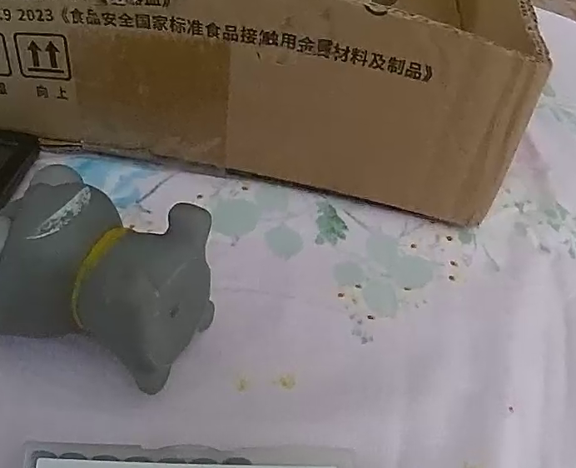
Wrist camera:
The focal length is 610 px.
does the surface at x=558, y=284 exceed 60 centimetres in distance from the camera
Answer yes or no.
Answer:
no
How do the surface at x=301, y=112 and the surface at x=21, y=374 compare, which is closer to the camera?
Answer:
The surface at x=21, y=374 is in front.
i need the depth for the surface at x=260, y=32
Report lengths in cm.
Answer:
About 18.4 centimetres from the camera.
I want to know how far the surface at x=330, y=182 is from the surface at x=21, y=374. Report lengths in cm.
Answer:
12.3 centimetres
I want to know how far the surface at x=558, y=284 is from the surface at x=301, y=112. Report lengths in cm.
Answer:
11.5 centimetres or so.
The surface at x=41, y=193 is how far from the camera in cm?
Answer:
About 15.9 centimetres from the camera.
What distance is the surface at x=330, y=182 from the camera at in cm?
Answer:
Estimated at 22.1 centimetres.
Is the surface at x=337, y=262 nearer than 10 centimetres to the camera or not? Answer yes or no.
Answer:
no
